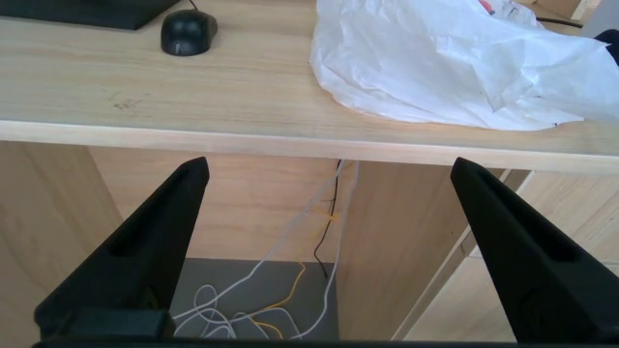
3D dist the surface at (590, 59) to the surface at (136, 321): 25.6 cm.
measured depth of the surface at (121, 318): 6.3 cm.
the surface at (260, 281) distance from lens: 113.1 cm.
the surface at (184, 142) distance from viewpoint: 23.9 cm.
the surface at (590, 59) observed depth: 18.9 cm.
